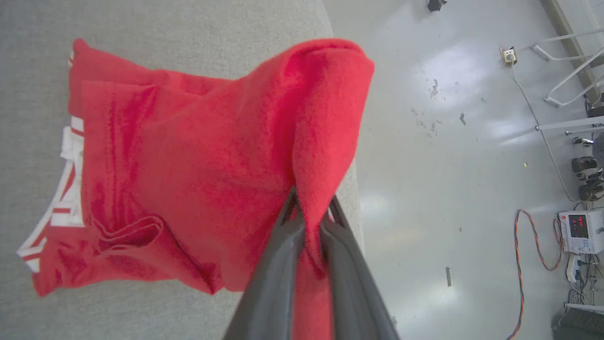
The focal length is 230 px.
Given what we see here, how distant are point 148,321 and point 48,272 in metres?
0.076

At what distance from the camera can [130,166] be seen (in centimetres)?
16.0

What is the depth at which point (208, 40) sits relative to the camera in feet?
0.725

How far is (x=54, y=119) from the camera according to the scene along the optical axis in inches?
6.09

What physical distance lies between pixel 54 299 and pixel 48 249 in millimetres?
34

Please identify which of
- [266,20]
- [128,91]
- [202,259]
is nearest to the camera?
[202,259]

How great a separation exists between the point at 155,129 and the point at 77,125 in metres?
0.065

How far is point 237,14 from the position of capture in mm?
242

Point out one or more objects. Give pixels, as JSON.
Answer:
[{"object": "crumpled red garment", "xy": [188, 155]}]

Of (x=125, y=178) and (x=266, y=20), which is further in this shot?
(x=266, y=20)

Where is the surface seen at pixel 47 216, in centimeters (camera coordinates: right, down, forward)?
(-17.0, 3.2, 14.7)

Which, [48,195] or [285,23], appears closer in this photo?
[48,195]

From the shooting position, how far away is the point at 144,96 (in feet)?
0.541

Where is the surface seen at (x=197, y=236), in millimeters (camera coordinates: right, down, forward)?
(-59, 38, 131)

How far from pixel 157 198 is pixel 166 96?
0.076 metres

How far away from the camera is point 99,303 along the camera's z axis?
15.7 centimetres

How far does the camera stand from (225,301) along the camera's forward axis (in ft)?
0.665

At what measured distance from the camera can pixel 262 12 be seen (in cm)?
26.0
